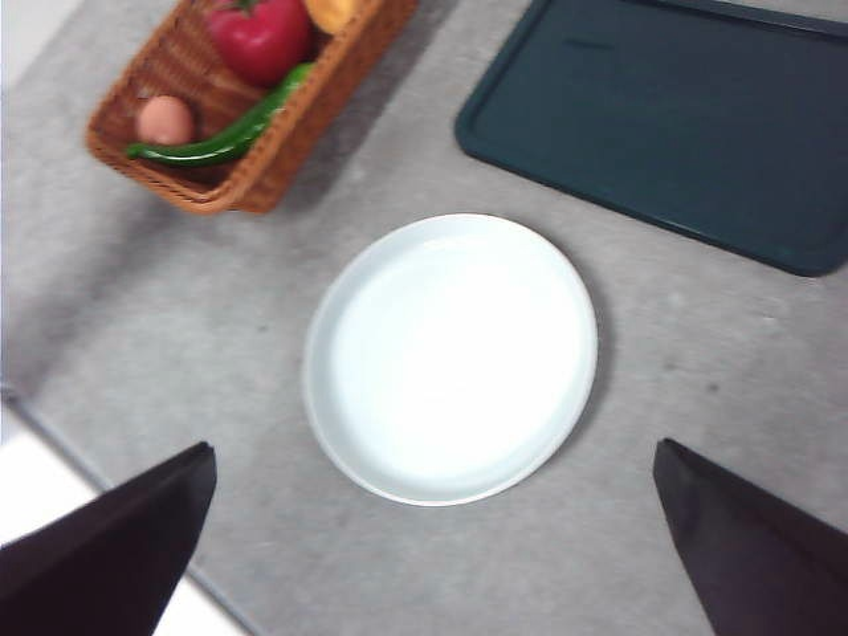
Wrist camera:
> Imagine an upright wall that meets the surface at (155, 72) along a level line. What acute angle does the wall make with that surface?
3 degrees
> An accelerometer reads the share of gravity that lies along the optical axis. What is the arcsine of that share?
61 degrees
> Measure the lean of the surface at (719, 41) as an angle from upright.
90 degrees
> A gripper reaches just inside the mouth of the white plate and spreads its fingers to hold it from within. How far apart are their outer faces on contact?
7 inches
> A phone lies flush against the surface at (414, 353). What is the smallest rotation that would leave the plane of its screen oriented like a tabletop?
0 degrees
